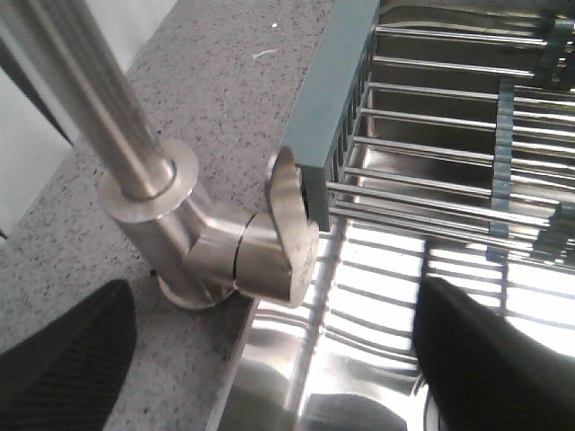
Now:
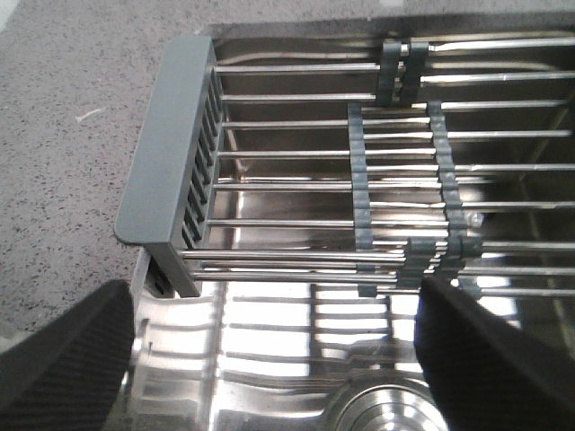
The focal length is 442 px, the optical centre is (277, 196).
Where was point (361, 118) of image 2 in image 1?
[513, 94]
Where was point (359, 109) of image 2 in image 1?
[512, 85]
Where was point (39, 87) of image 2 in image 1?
[223, 26]
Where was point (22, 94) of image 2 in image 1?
[209, 31]
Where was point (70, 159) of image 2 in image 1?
[244, 88]
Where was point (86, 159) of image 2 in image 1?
[258, 90]
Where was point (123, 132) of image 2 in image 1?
[291, 71]
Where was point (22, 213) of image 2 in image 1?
[203, 126]
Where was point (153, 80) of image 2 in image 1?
[321, 30]
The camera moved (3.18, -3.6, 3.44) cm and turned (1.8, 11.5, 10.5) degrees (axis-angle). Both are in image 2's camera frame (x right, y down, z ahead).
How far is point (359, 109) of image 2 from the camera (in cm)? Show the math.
Same point in image 1: (512, 85)
Lens distortion: small
With the camera's turn undone = (512, 85) rotated by (-1.8, -11.5, -10.5) degrees = (387, 78)
Shift in y = 78 − 109 = -31 px
Pixels from centre = 78 − 196 = -118 px
Depth = (focal length × move down − pixels from centre × move ahead) ÷ shift = (442 × (-3.6) − (-118) × 3.44) ÷ (-31) = (-1591.2 − (-405.92)) ÷ (-31) = -1185.28 ÷ (-31) = 38.2 cm
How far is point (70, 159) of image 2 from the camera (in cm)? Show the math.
Same point in image 1: (244, 88)
Lens distortion: small
With the camera's turn undone = (244, 88) rotated by (-1.8, -11.5, -10.5) degrees = (134, 115)
Shift in x = 134 − 70 = 64 px
Pixels from centre = 134 − 277 = -143 px
Depth = (focal length × move right − pixels from centre × move ahead) ÷ shift = (442 × 3.18 − (-143) × 3.44) ÷ 64 = (1405.56 − (-491.92)) ÷ 64 = 1897.48 ÷ 64 = 29.6 cm
